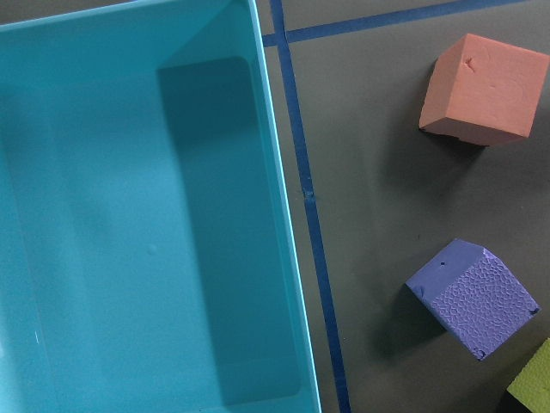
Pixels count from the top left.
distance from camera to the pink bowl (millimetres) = Can't see any pink bowl.
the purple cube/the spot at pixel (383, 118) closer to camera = purple cube
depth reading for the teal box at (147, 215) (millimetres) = 346
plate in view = No.
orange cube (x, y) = (486, 86)
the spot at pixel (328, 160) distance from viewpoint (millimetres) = 345
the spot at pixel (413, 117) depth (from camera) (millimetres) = 343
